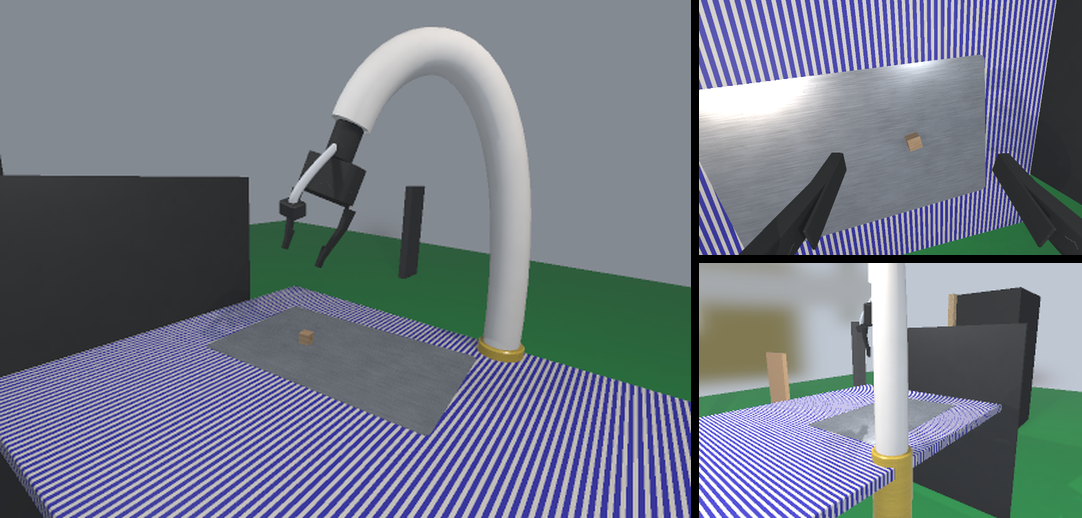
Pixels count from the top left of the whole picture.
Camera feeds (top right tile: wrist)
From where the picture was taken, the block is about 0.285 metres away.
